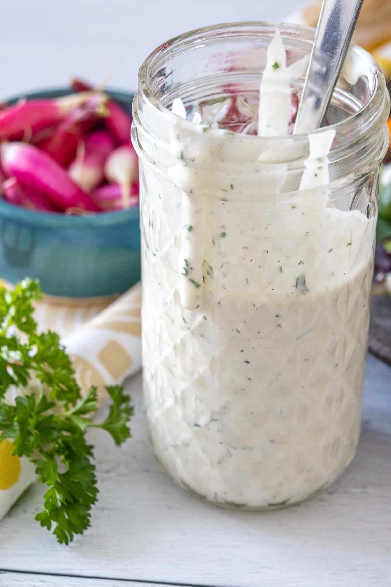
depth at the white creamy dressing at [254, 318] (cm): 37.1
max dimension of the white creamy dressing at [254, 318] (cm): 14.5
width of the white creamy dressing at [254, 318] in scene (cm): 6.9
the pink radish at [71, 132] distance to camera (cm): 53.5
